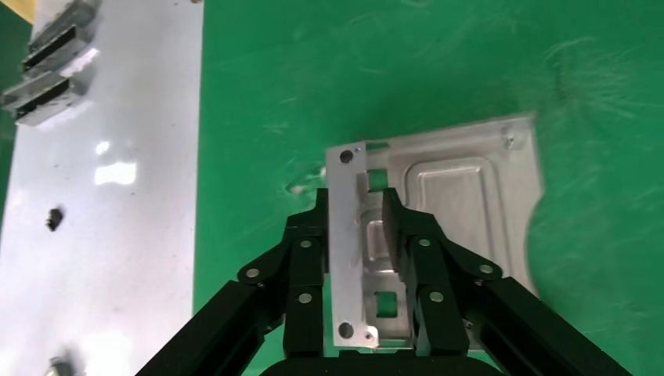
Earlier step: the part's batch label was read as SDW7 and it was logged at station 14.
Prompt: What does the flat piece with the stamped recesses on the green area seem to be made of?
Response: It seems to be made of silvery metal.

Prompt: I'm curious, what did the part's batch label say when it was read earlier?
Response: The batch label was read as SDW7.

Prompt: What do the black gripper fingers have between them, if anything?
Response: They are around the raised edge of a silvery metal part, though it's hard to tell how firmly they grip it.

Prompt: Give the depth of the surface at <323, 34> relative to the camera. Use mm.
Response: 244

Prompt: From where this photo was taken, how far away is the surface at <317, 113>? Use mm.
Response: 234

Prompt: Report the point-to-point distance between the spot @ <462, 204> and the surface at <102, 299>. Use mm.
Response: 433

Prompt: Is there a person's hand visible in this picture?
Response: No, there is no person's hand in view.

